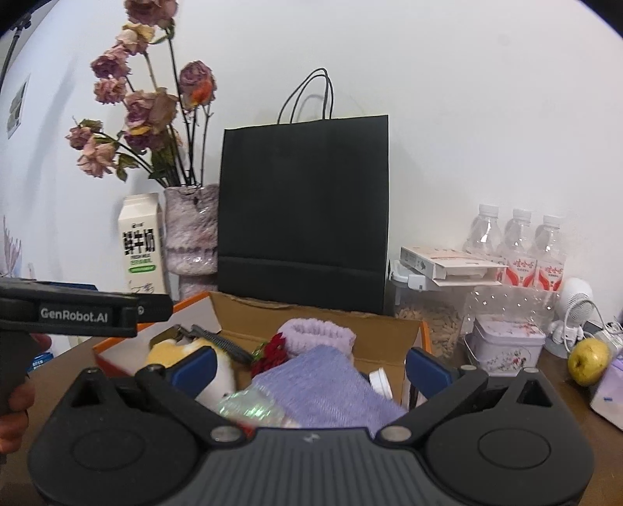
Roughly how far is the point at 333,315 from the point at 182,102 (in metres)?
0.37

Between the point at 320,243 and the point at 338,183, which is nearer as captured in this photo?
the point at 338,183

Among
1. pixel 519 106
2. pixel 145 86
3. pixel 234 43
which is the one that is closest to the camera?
pixel 519 106

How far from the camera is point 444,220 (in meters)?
0.43

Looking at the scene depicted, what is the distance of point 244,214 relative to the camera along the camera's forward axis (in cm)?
40.7

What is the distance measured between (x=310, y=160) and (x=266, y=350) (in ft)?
0.81

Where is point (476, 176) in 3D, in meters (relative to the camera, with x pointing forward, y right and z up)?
(0.392, 0.265, 0.169)

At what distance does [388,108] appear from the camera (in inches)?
15.91

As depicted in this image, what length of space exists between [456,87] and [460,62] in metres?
0.06

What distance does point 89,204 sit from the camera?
2.186 feet

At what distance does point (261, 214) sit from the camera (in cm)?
39.9

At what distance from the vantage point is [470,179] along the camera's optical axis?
0.40 m

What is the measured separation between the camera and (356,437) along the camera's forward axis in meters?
0.06

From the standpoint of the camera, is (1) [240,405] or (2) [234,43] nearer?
(1) [240,405]

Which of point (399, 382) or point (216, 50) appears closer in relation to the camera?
point (399, 382)

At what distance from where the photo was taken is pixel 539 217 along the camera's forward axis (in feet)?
1.21

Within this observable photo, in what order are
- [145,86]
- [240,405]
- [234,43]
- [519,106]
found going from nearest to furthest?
[240,405] < [519,106] < [234,43] < [145,86]

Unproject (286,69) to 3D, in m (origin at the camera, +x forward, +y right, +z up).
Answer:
(0.428, -0.048, 0.389)

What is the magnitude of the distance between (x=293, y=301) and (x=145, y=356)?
21.5 centimetres

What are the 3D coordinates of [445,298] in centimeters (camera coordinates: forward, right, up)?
(35.2, 17.5, -2.4)

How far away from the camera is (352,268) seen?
14.66 inches

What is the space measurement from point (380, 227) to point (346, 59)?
327mm

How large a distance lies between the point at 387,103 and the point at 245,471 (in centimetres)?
50.4
